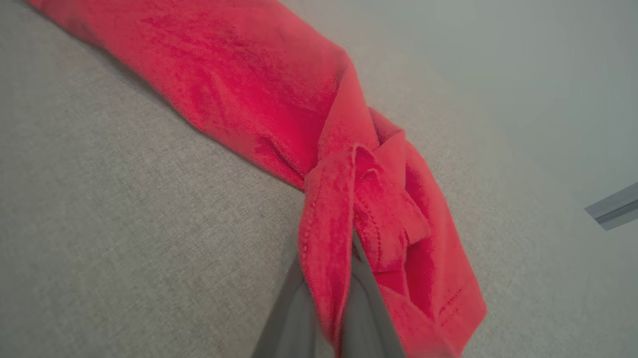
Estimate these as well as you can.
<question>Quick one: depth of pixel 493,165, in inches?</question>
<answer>9.8 in, roughly.</answer>
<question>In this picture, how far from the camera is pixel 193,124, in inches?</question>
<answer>Somewhere near 6.6 in.</answer>
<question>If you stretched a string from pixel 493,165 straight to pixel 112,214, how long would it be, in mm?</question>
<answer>Roughly 300 mm.</answer>
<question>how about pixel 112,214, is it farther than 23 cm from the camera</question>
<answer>No</answer>
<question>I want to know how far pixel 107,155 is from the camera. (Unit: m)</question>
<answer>I'd estimate 0.150 m.</answer>
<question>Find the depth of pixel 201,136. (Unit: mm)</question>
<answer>Looks like 166 mm.</answer>
